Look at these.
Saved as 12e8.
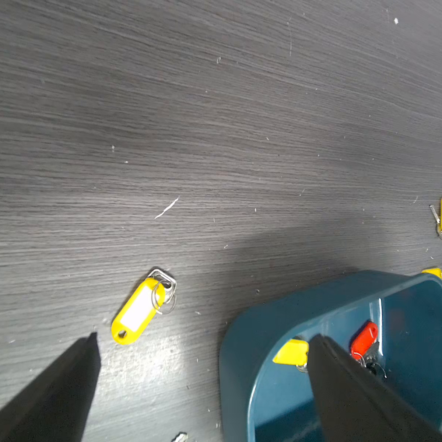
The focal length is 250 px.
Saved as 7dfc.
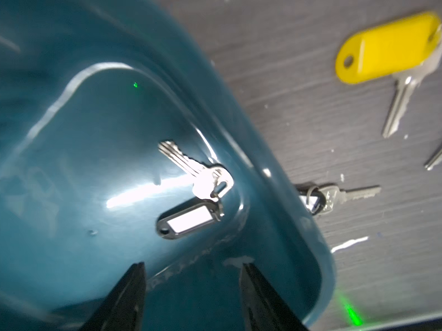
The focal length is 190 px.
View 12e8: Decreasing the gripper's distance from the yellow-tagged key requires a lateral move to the left.
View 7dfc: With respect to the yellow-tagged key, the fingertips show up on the left side of the frame.
